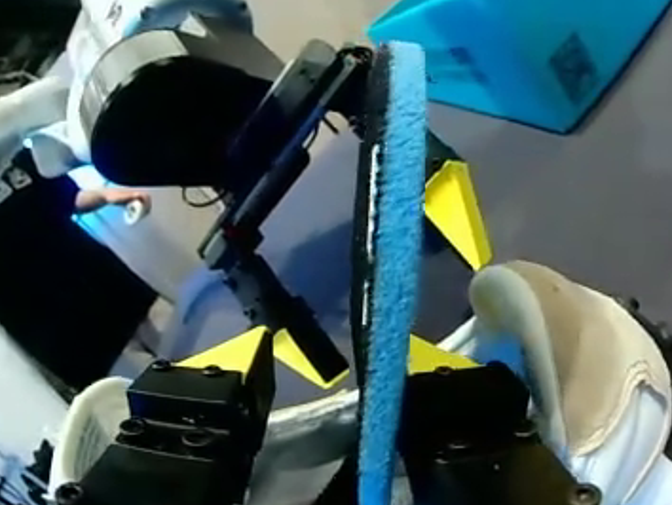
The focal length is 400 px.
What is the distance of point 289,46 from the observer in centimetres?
139.9

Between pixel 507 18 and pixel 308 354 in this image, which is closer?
pixel 308 354

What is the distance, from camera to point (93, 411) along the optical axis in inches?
3.91

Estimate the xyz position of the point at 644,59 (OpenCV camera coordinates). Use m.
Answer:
(0.269, -0.150, 0.237)

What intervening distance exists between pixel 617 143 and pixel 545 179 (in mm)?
64

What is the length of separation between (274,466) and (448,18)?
0.334 m

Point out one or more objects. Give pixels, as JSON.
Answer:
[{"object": "insole", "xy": [384, 268]}]

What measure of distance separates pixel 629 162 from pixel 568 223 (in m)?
0.061

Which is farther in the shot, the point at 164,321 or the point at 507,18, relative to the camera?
the point at 164,321

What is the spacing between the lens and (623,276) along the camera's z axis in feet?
0.569

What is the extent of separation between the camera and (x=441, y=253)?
1.020ft

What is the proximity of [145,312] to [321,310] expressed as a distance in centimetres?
69.4

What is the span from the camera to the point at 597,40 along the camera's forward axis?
0.790ft

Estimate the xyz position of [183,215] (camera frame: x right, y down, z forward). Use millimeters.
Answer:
(-774, -170, 1922)

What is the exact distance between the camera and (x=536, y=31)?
0.233m

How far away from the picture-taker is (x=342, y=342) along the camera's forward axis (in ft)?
1.086

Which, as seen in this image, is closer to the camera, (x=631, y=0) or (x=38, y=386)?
(x=631, y=0)

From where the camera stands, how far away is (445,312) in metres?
0.266
